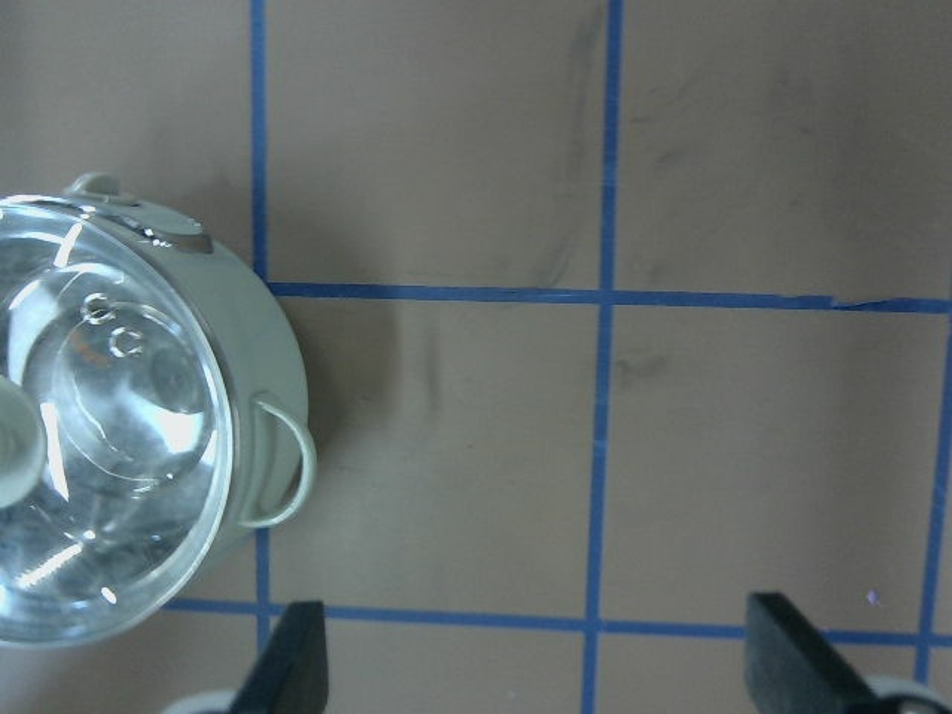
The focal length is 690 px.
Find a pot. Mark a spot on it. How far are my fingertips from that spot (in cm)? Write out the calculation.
Where the fingertips would meet: at (531, 610), depth ~ 16.0 cm
Pot: at (156, 442), depth ~ 43.6 cm
Forward = object depth - fingertip depth = 43.6 - 16.0 = 27.6 cm
Right of the fingertips ~ -21.9 cm
Down from the fingertips ~ -0.3 cm
Straight-line distance = sqrt(forward**2 + right**2 + down**2) = sqrt(27.6**2 + (-21.9)**2 + (-0.3)**2) = 35.2 cm
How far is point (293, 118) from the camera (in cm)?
47.5
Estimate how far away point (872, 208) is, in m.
0.462
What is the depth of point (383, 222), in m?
0.480
